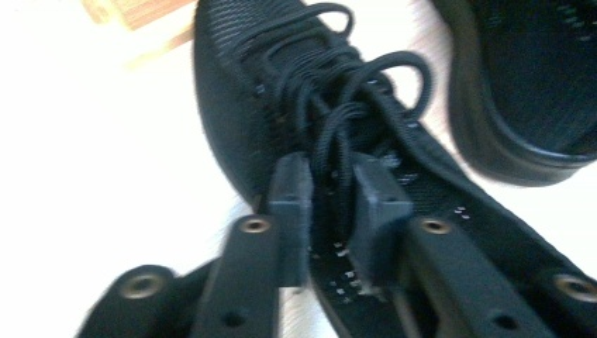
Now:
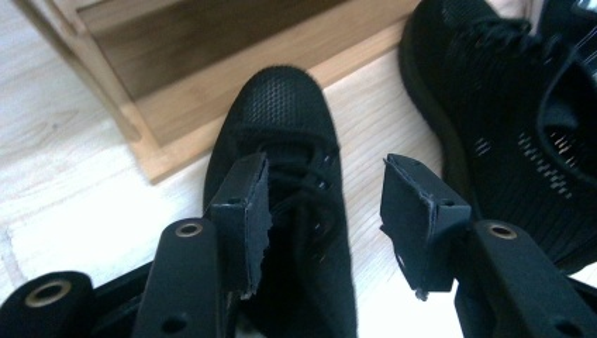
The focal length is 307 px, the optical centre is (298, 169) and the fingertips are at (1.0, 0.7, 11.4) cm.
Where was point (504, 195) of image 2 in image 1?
[521, 68]
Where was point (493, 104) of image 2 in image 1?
out of view
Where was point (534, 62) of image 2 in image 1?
out of view
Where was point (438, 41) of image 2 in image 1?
out of view
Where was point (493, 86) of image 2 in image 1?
out of view
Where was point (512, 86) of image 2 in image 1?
out of view
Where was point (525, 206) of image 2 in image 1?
[546, 76]
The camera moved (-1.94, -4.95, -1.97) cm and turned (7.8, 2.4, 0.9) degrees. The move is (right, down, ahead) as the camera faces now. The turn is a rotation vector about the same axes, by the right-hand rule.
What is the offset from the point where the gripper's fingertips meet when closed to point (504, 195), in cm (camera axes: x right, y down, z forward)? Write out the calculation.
In image 1: (521, 68)
Lens distortion: small
Without the rotation = (521, 68) rotated by (-7.8, -2.4, -0.9) degrees = (494, 112)
Disparity in y = 112 - 195 = -83 px
Pixels from centre = 112 - 169 = -57 px
Depth = (focal length · move down - pixels from centre · move ahead) / disparity = (307 · (-4.95) - (-57) · (-1.97)) / (-83) = (-1519.65 - 112.29) / (-83) = -1631.94 / (-83) = 19.7 cm
Right of the camera ≈ 13.4 cm
Down from the camera ≈ 1.7 cm
From the fingertips = (right, down, depth) - fingertips = (13.4, 1.7, 19.7) - (1.0, 0.7, 11.4) = (12.4, 1.0, 8.3) cm
Between the fingers? no
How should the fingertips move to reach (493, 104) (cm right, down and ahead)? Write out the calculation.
In image 1: out of view, so can't triangulate
Estimated depth ≈ 20.2 cm
Right of the camera ≈ 13.0 cm
Down from the camera ≈ -4.3 cm
From the fingertips = (right, down, depth) - fingertips = (13.0, -4.3, 20.2) - (1.0, 0.7, 11.4) = (12.0, -5.0, 8.8) cm
Between the fingers? no
